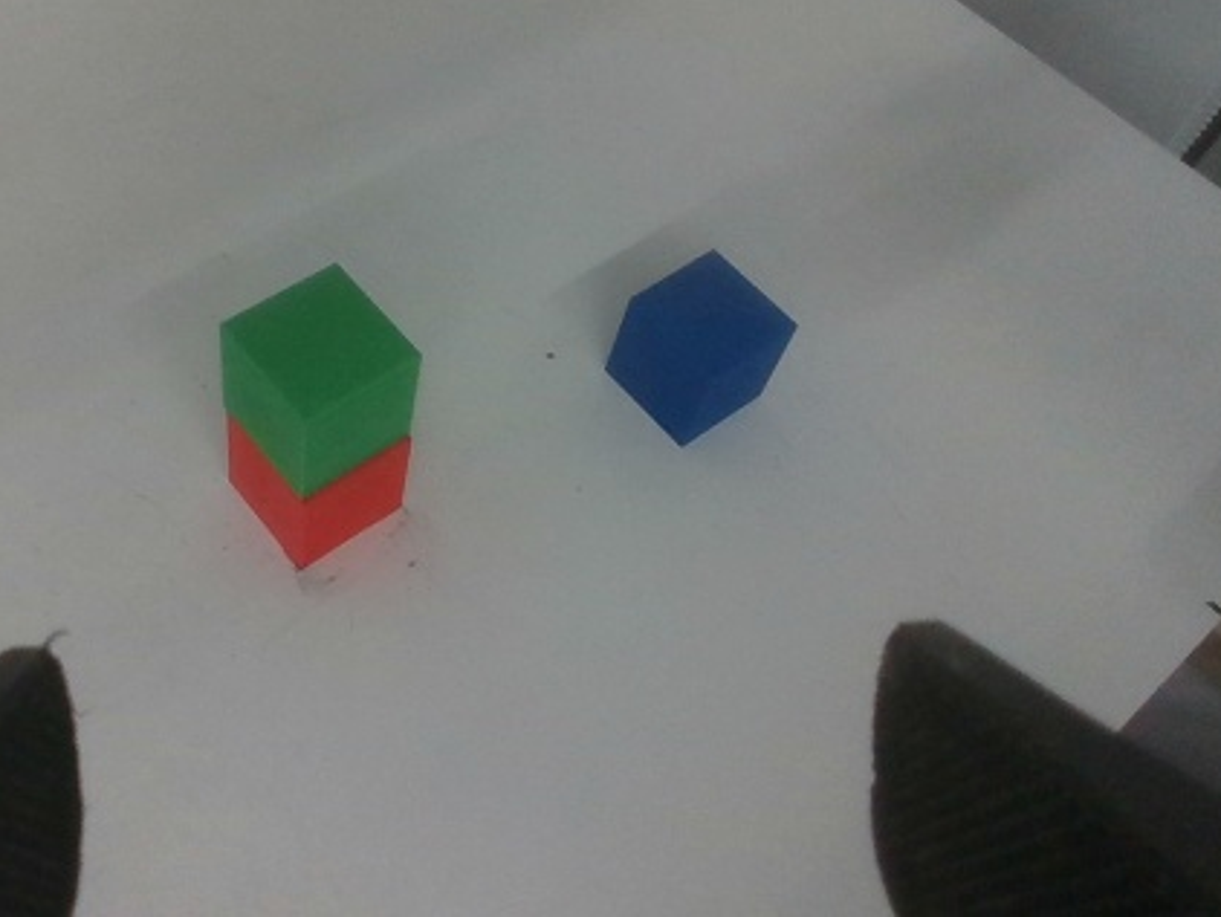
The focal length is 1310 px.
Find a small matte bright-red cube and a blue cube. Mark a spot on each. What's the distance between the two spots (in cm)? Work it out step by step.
Small matte bright-red cube: at (311, 525), depth ≈ 48.8 cm
Blue cube: at (704, 334), depth ≈ 53.4 cm
Offset in the image plane ≈ 17.2 cm
Depth offset = 53.4 - 48.8 = 4.6 cm
Total distance = sqrt(offset in the image plane^2 + depth offset^2) = sqrt(17.2^2 + 4.6^2) = 17.8 cm
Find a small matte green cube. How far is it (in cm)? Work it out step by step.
Pixel: (319, 357)
Edge pixels: (272, 299), (370, 456)
Apparent size = sqrt((370 - 272)^2 + (456 - 299)^2) = 185 px
True size ≈ 6.7 cm
Depth = focal length * true size / apparent size = 1310 * 6.7 / 185 = 47.4 cm
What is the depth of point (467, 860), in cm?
45.4
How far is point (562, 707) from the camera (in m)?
0.490
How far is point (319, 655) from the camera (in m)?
0.492
